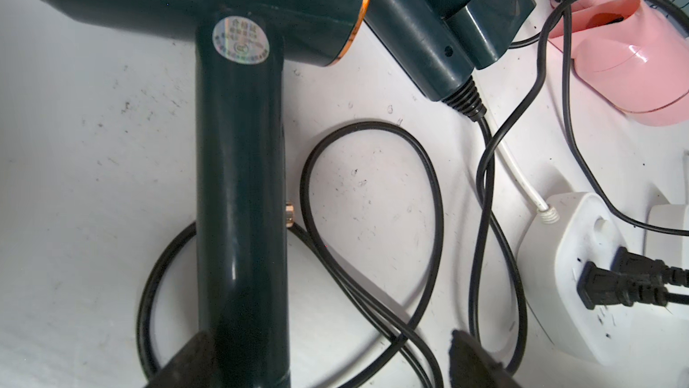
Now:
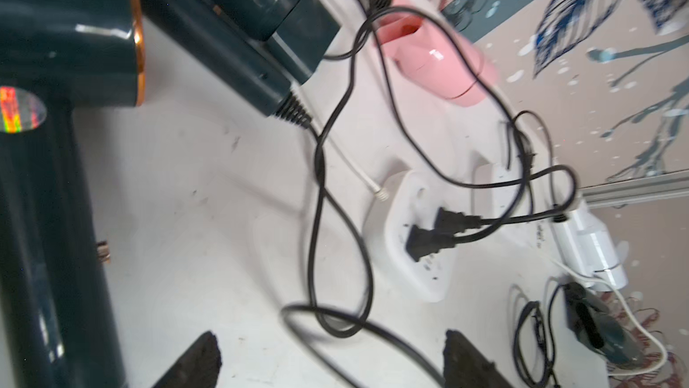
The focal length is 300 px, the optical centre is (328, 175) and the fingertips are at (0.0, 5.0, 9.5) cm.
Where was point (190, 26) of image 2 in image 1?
out of view
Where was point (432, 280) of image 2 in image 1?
[604, 337]
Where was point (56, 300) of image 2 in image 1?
[250, 253]
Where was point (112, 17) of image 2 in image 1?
out of view
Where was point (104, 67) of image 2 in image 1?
[329, 12]
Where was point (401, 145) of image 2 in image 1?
[565, 160]
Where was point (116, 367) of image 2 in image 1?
[285, 350]
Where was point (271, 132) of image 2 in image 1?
[432, 119]
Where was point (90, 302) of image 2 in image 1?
[274, 265]
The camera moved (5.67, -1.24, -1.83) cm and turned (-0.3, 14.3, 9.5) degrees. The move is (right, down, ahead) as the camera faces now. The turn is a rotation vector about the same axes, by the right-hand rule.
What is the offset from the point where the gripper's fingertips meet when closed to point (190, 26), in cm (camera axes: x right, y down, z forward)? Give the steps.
Match in image 1: out of view, so can't triangulate
Depth ≈ 18.4 cm
Right of the camera ≈ -8.5 cm
Down from the camera ≈ -8.6 cm
From the fingertips = (right, down, depth) − fingertips = (-8.5, -8.6, 18.4) − (0.0, 5.0, 9.5) = (-8.5, -13.6, 8.9) cm
Would the fingertips close on that exact spot? no
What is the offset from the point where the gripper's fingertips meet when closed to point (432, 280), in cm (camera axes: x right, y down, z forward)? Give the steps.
Match in image 1: (604, 337)
Lens distortion: small
Corrected for the turn = (604, 337) rotated by (0.3, -14.3, -9.5) degrees = (507, 274)
Shift in x = 507 − 432 = 75 px
Pixels from centre = 507 − 328 = 179 px
Depth = (focal length × move right − pixels from centre × move ahead) ÷ shift = (300 × 5.67 − 179 × (-1.83)) ÷ 75 = (1701 − (-327.57)) ÷ 75 = 2028.57 ÷ 75 = 27.0 cm
Right of the camera ≈ 9.4 cm
Down from the camera ≈ 8.8 cm
From the fingertips = (right, down, depth) − fingertips = (9.4, 8.8, 27.0) − (0.0, 5.0, 9.5) = (9.4, 3.8, 17.5) cm
Would the fingertips close on that exact spot? no
